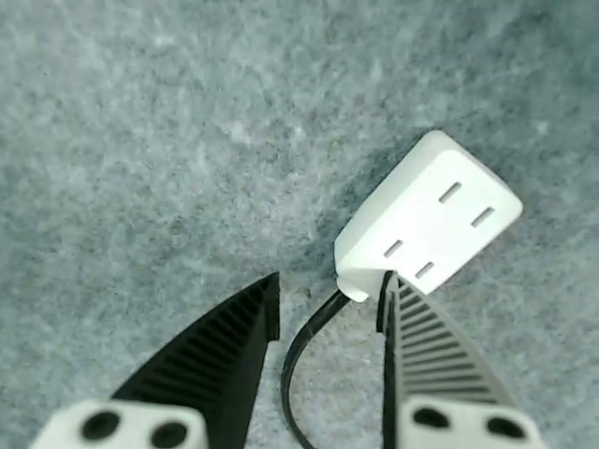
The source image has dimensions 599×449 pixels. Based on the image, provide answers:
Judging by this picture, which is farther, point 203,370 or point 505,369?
point 505,369

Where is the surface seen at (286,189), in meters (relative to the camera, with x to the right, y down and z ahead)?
(-0.002, -0.010, 0.145)

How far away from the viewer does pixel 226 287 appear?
165mm

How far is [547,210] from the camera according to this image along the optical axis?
146 mm

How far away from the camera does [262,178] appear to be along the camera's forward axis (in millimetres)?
142

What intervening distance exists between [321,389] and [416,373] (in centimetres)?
11.3

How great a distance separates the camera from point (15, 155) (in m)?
0.14

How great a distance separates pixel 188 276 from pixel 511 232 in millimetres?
118

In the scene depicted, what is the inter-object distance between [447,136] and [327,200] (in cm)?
4.4

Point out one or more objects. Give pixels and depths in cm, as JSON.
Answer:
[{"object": "white four-slot socket", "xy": [427, 219], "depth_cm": 12.6}]

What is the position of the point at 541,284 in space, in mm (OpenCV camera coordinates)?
(93, 24, 159)

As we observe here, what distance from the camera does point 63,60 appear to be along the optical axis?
123 mm

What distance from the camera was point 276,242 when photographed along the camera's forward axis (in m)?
0.16

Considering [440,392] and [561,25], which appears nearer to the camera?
[440,392]

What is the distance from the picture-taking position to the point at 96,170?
0.458 ft

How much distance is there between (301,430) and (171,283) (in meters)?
0.10

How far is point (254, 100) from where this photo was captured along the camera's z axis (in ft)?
0.42

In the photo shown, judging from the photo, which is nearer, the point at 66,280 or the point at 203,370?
the point at 203,370
